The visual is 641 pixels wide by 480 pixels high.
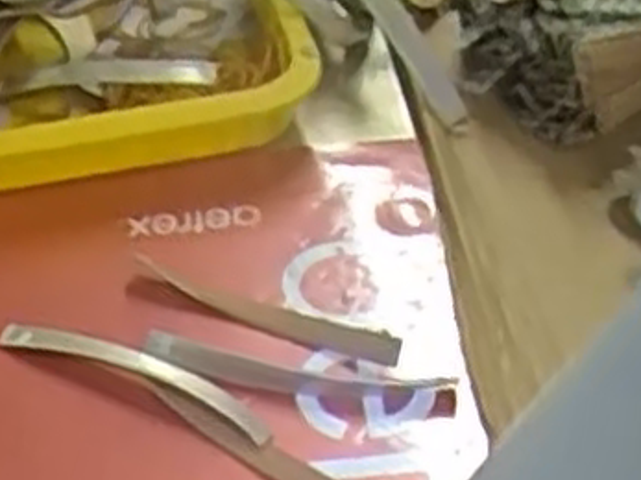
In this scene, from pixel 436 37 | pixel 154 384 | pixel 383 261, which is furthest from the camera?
pixel 436 37

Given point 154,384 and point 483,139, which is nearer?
point 154,384

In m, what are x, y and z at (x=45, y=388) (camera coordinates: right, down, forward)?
(-0.111, 0.060, 0.525)

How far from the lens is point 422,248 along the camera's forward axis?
1.925 ft

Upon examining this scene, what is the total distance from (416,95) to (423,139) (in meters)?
0.022

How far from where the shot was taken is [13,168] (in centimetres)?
59.4

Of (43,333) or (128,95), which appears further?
(128,95)

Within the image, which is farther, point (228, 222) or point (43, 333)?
point (228, 222)

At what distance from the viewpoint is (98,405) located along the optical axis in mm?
517

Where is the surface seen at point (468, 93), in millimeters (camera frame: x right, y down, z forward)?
(72, -72, 646)

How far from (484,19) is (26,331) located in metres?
0.268

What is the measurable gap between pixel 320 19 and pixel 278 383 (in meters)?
0.218

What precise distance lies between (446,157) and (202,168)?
12.0cm

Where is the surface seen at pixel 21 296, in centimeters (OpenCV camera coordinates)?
(-12.9, 2.4, 56.0)

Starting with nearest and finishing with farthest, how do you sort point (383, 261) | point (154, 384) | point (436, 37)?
point (154, 384)
point (383, 261)
point (436, 37)

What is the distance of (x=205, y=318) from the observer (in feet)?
1.786

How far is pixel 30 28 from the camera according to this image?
720 millimetres

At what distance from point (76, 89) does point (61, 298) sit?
0.134 meters

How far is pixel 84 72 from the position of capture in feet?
2.102

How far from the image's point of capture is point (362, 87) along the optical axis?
663 mm

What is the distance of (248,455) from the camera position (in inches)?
19.52

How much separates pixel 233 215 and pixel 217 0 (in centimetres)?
15.9

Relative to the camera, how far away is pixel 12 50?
2.209 ft
